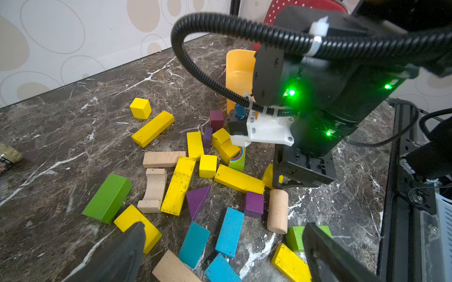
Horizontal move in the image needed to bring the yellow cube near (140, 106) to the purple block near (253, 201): right.
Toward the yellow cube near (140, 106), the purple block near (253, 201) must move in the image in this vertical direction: up.
